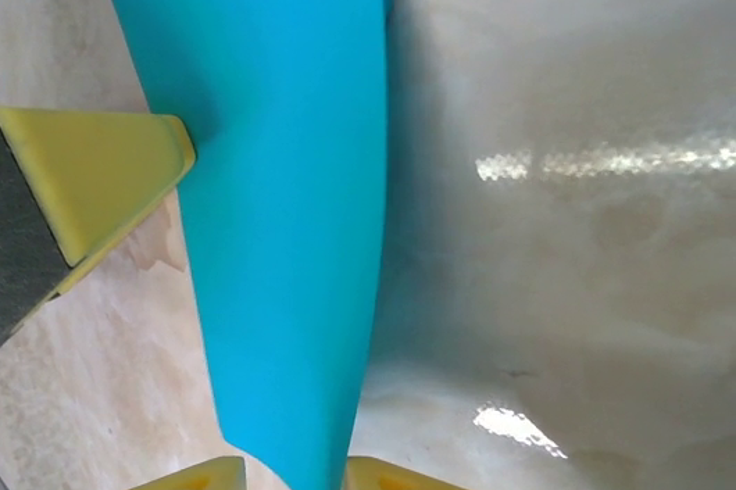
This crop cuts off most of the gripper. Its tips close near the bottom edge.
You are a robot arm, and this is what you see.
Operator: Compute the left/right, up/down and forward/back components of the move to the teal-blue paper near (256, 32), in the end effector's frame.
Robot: Move 0.8 cm to the left, 6.8 cm up and 6.5 cm forward.
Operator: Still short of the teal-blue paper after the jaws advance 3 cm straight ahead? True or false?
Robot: true
